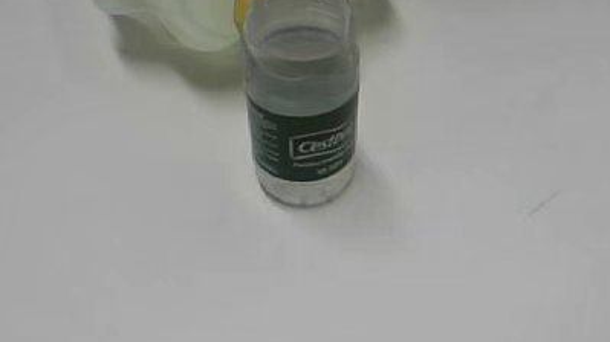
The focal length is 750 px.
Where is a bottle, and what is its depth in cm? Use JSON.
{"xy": [300, 70], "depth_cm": 35.8}
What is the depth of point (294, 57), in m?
0.353
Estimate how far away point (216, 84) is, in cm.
49.5
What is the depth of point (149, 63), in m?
0.504
